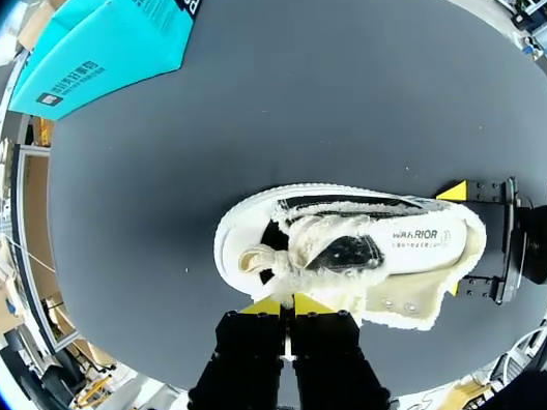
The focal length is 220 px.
1. Using depth, how far is the spot at pixel [440, 346] from the spot at pixel [332, 116]? In cm, please. Leave out the unit.
33.6
2. Let me know the depth of the spot at pixel [185, 388]. In cm, please. Leave out the unit.
24.2
3. what is distance between the spot at pixel [378, 360] and the spot at pixel [185, 388]
In cm, please. Leave out the unit.
30.2
4. Tell me the distance from the viewpoint to the spot at pixel [450, 346]. In cm, please. Leave out the unit.
18.8
5. Give an estimate of the distance between the spot at pixel [450, 346] and the spot at pixel [127, 254]. In cm, please. Leave out the unit.
47.1
6. Does the spot at pixel [127, 254] or the spot at pixel [332, 116] sit farther from the camera?
spot at pixel [127, 254]
7. How far is the spot at pixel [440, 346] from where the picture was taken? In cm, please. Leave out the unit.
19.0
8. distance camera the spot at pixel [378, 360]
In cm, please. Leave out the unit.
20.3
